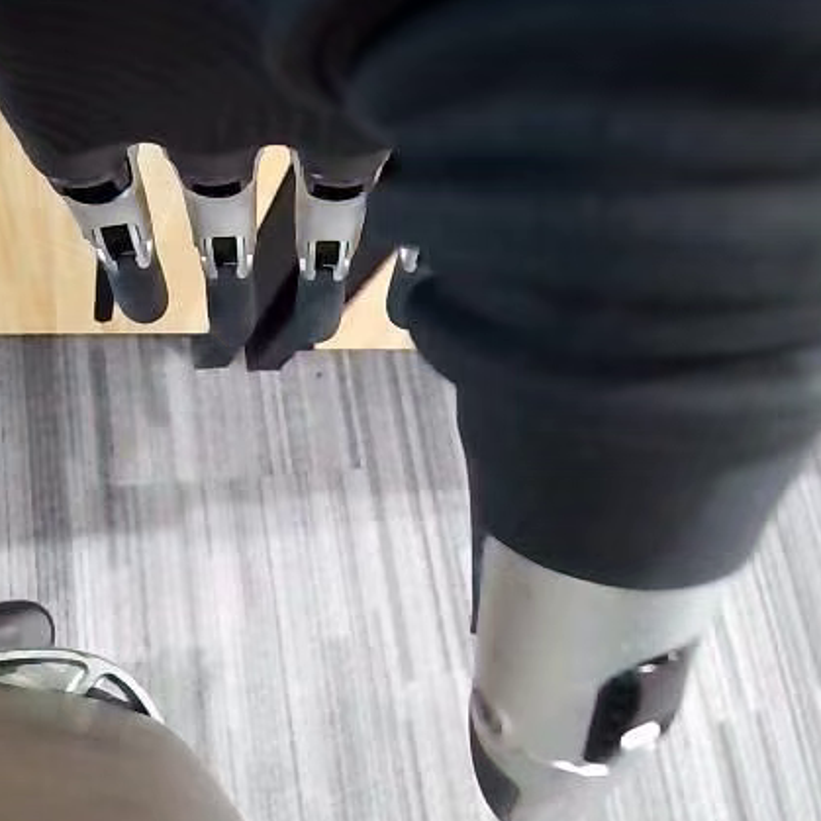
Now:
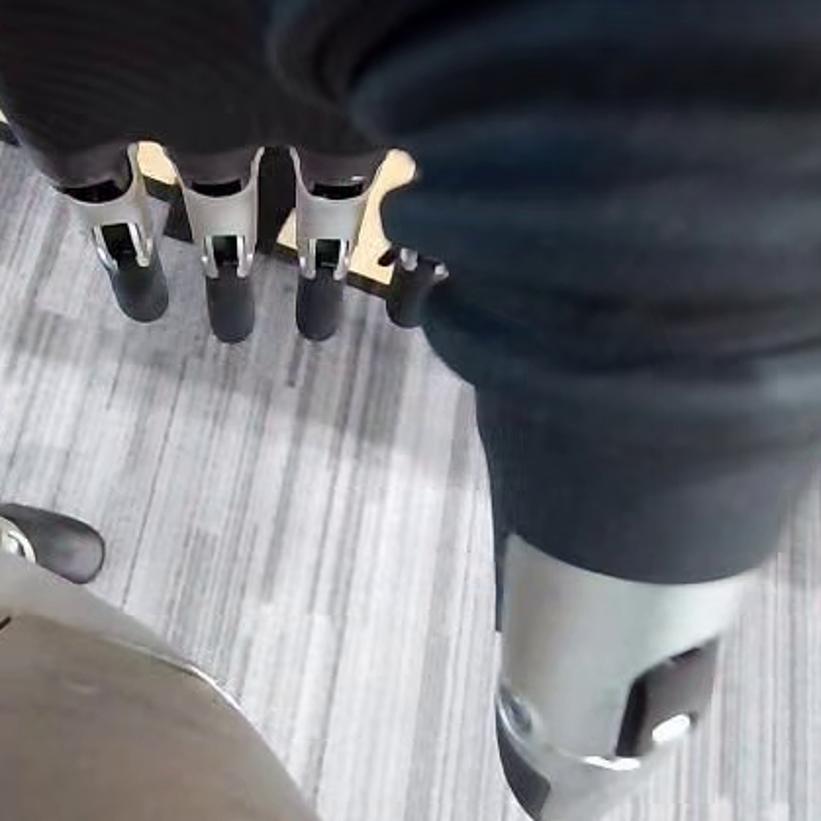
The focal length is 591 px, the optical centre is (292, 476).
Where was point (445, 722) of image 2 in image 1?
hidden
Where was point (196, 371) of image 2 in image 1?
[272, 487]
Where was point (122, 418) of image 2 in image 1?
[225, 559]
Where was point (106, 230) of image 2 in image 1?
on the gripper
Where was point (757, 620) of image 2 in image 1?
[808, 519]
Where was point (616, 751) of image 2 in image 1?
on the gripper
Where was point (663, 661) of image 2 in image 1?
on the gripper
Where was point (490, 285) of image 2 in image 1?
on the gripper
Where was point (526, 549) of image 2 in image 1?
on the gripper
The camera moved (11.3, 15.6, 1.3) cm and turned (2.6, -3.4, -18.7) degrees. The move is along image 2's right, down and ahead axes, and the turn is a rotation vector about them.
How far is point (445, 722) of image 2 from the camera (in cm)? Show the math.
Match in image 1: hidden, so can't triangulate
Depth ~ 66.5 cm
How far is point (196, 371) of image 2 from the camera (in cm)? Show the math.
Match in image 1: (272, 487)
Lens distortion: small
Corrected for the turn = (272, 487) rotated by (-2.6, 3.4, 18.7) degrees = (300, 512)
Parallax in y = 512 - 371 = 141 px
Pixels from centre = 512 - 476 = 36 px
Depth = (focal length * move down - pixels from centre * move ahead) / parallax = (591 * 15.6 - 36 * 1.3) / 141 = (9219.6 - 46.8) / 141 = 9172.8 / 141 = 65.1 cm
